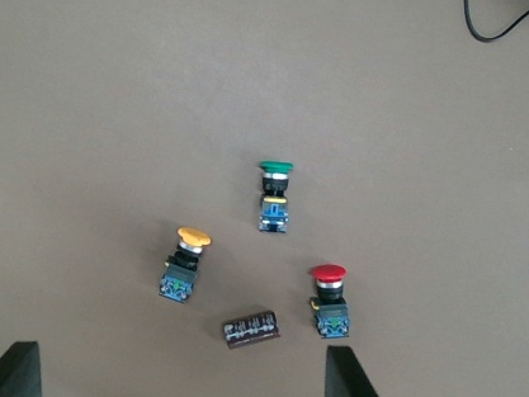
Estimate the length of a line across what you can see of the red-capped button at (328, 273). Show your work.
Real size ≈ 3.8 cm
Edges: (311, 273), (345, 273)
Size in the image = 345 - 311 = 34 px
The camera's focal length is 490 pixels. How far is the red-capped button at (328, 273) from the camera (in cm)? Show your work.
Depth = focal length * real size / size in the image = 490 * 3.8 / 34 = 54.8 cm
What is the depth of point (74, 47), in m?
0.569
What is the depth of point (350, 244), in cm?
57.7
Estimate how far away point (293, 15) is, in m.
0.563
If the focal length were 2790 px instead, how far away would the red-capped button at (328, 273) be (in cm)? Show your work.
Depth = focal length * real size / size in the image = 2790 * 3.8 / 34 = 311.8 cm
